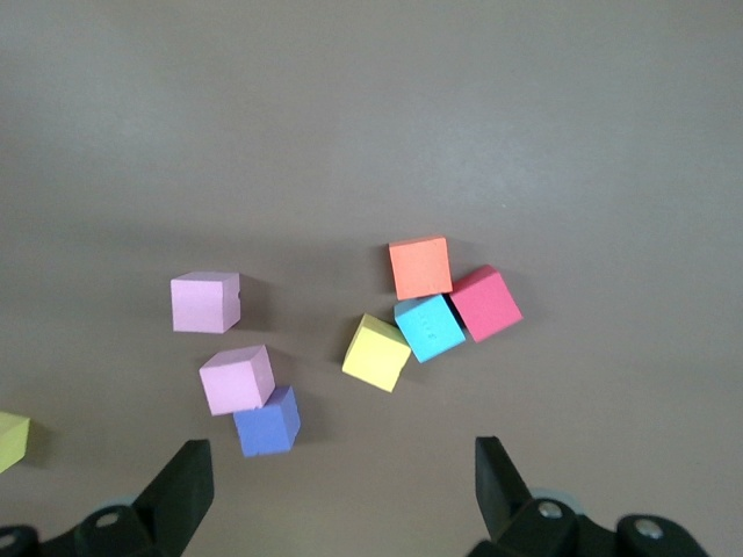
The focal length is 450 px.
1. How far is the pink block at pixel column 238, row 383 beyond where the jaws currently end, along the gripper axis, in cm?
34.6 cm.
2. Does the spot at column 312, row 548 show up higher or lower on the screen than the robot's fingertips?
Lower.
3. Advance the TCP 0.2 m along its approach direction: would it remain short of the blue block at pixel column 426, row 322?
Yep.
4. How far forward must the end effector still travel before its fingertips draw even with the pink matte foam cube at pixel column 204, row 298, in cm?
34.0 cm.
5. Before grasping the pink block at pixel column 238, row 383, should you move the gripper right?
Nope.
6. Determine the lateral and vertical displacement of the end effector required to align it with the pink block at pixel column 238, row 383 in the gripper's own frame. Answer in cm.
Left 14.3 cm; down 10.0 cm.
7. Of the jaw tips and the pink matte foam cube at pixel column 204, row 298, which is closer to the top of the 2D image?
The pink matte foam cube at pixel column 204, row 298.
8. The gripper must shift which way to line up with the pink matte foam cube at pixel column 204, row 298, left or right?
Left.
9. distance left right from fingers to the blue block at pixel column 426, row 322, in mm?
Right 72 mm.
